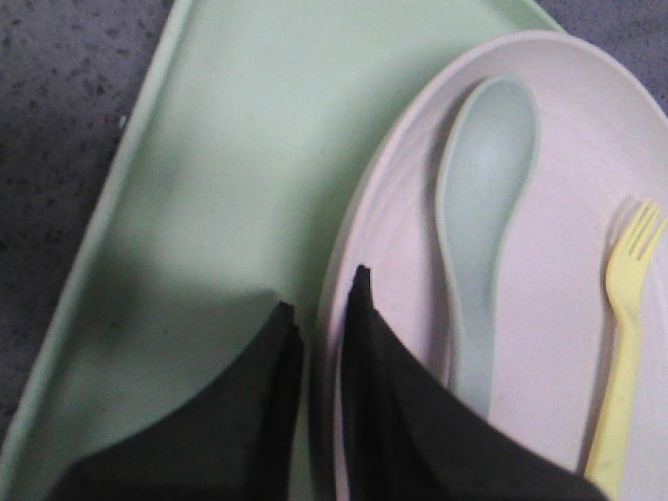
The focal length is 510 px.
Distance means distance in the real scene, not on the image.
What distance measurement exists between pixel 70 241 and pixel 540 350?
0.160m

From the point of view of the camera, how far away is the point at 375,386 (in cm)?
9.2

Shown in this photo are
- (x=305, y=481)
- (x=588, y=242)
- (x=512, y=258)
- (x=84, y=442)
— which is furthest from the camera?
(x=588, y=242)

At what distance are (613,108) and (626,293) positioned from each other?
0.252 feet

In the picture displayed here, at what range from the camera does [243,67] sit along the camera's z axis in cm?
13.1

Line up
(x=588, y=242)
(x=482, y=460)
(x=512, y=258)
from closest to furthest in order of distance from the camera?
(x=482, y=460) → (x=512, y=258) → (x=588, y=242)

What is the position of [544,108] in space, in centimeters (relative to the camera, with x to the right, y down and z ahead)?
(8.1, -5.4, 19.6)

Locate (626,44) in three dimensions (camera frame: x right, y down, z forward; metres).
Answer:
(0.151, -0.107, 0.263)

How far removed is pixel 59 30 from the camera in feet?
0.357

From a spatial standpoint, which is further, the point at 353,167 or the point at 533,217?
the point at 533,217

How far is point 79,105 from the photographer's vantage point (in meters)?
0.110

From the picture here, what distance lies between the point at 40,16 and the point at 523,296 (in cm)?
16.7

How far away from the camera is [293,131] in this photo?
138mm

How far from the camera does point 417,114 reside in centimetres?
14.2

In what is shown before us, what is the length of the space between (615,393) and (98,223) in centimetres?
19.6

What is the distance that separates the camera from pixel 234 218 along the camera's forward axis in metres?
0.126

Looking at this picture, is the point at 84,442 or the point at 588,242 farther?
the point at 588,242

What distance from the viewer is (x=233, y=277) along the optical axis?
0.411 feet

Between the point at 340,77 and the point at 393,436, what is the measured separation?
0.345ft

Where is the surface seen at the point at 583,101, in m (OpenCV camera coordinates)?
(0.097, -0.058, 0.199)

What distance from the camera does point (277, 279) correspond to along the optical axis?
132 millimetres

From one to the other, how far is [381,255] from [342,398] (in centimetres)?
4.7

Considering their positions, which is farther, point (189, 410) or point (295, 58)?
point (295, 58)
